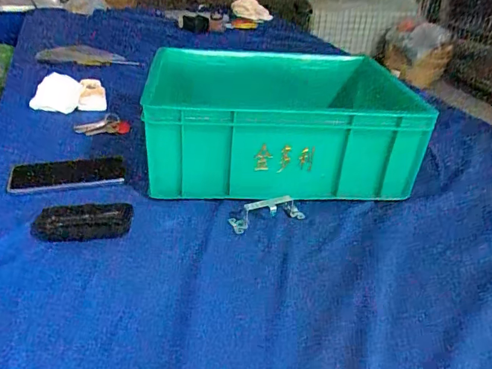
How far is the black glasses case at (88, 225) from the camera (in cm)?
55.2
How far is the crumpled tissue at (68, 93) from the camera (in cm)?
87.7
